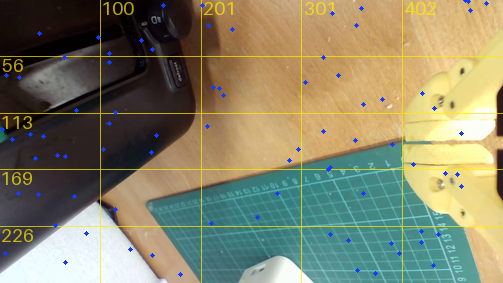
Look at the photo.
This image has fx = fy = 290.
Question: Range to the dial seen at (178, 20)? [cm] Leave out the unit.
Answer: 24.7

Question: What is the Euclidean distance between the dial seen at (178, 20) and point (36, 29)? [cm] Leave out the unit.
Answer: 10.7

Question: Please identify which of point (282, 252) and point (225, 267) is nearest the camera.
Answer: point (282, 252)

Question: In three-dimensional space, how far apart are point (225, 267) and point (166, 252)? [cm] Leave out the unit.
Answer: 14.1

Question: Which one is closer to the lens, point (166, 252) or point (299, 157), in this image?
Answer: point (299, 157)

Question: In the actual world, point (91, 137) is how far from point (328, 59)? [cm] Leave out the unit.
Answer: 20.4

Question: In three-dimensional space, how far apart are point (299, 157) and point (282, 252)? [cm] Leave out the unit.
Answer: 16.3

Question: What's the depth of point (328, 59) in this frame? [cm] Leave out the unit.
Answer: 26.2

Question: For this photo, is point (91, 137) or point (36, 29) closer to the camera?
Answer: point (36, 29)

